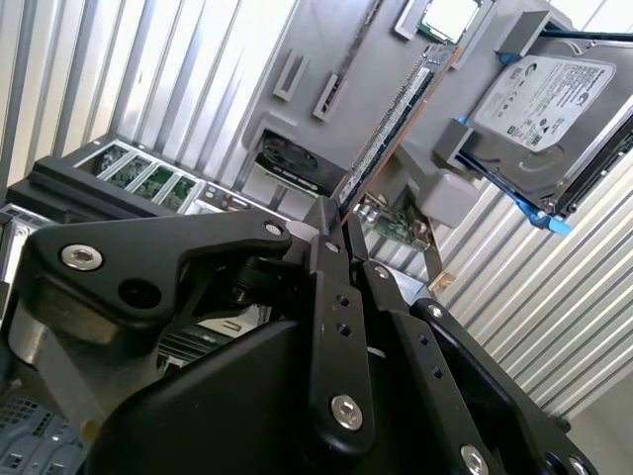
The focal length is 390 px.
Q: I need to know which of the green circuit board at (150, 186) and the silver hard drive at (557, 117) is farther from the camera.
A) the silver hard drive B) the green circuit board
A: B
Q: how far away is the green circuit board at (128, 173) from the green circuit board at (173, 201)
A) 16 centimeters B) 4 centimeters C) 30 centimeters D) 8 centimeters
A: B
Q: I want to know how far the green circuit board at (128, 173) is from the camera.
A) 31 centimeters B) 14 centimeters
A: A
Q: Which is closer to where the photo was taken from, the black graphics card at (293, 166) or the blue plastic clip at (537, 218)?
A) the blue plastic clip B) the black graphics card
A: A
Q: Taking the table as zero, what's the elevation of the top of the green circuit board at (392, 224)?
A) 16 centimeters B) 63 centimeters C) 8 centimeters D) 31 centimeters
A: C
